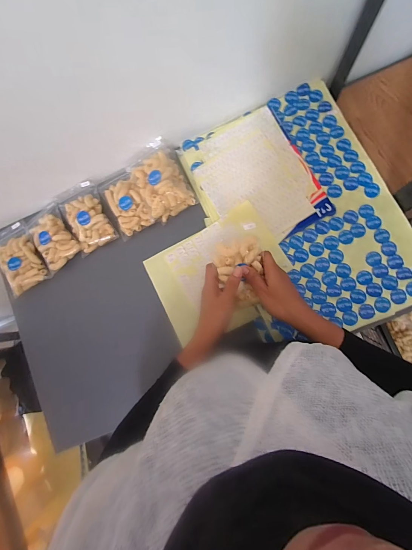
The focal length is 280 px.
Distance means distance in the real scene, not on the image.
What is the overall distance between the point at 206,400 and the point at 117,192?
45.8 cm

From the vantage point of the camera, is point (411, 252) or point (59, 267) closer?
point (411, 252)

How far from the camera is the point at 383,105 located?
576 millimetres

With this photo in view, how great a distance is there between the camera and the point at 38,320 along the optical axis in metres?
0.590

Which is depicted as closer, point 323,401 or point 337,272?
point 323,401

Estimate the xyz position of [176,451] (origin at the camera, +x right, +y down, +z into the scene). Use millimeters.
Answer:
(-27, 159, 252)

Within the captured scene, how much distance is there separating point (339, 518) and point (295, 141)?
0.580m

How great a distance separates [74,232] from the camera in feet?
1.899

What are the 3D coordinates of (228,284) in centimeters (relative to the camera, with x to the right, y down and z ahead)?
(3.4, 1.4, 42.8)

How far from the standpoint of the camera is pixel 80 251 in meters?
0.590

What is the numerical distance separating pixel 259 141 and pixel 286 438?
52.4cm

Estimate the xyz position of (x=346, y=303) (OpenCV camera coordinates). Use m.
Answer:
(0.261, 0.052, 0.520)

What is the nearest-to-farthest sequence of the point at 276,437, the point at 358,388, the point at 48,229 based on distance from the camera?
the point at 276,437 < the point at 358,388 < the point at 48,229

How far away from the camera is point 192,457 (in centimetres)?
24.3

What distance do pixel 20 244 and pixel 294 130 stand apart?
611 mm

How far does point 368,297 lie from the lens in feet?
1.696

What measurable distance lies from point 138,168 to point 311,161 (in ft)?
1.131

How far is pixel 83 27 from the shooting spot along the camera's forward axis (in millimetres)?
528

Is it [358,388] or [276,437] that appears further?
[358,388]

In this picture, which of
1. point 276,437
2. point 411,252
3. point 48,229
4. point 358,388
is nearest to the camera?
point 276,437

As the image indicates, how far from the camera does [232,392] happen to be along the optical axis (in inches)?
11.22

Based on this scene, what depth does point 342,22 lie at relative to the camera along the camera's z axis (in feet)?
1.564

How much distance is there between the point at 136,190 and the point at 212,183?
155mm
